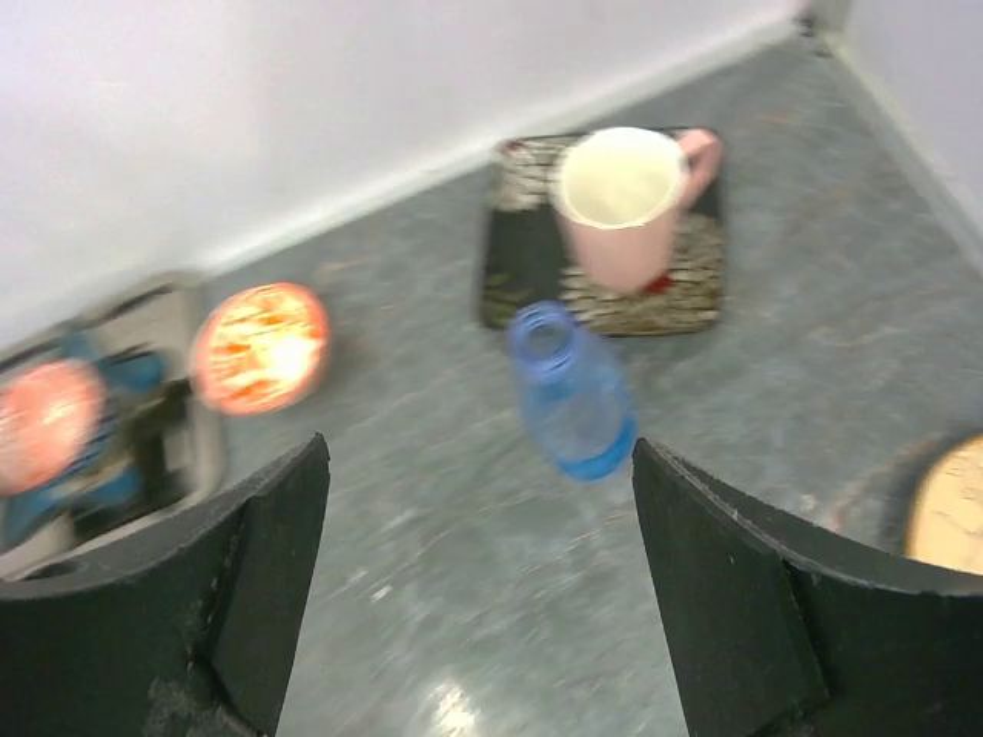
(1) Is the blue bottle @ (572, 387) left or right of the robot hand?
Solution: Right
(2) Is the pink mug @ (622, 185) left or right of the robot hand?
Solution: Right
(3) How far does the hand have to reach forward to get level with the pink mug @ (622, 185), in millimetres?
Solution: 286 millimetres
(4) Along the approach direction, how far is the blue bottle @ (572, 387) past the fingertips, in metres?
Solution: 0.094 metres
